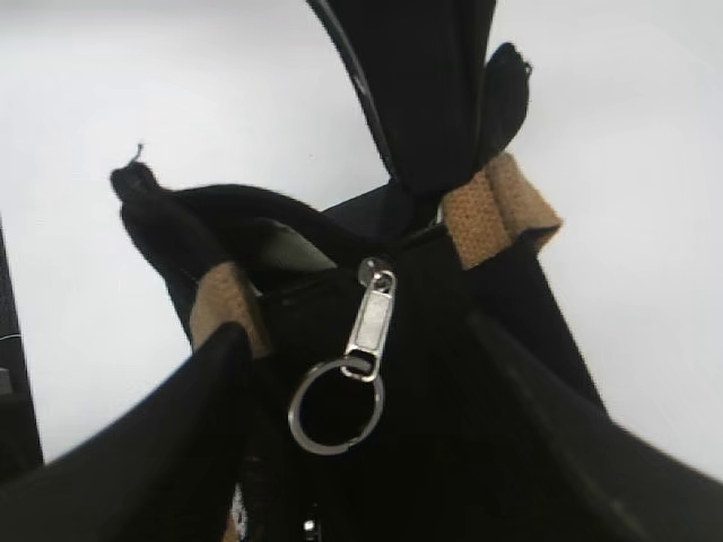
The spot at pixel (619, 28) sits 424 millimetres from the camera.
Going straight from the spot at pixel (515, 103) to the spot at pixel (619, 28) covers 320 millimetres.
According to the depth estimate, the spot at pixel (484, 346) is 103 millimetres from the camera.
